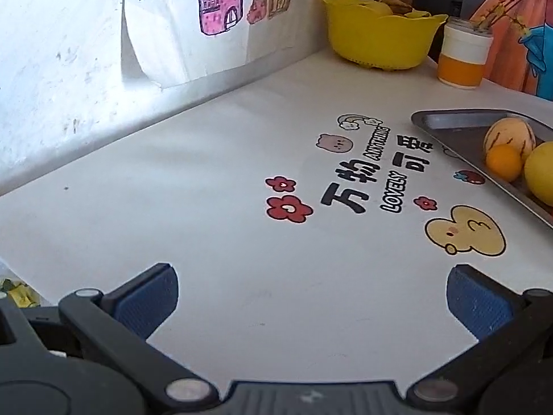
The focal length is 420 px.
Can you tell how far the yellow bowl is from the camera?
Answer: In this image, the depth of the yellow bowl is roughly 60.6 centimeters.
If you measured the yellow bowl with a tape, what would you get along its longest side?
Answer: The real-world length of the yellow bowl comes to approximately 16.6 centimeters.
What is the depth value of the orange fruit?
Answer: By my estimate, the orange fruit is 34.2 centimeters from the camera.
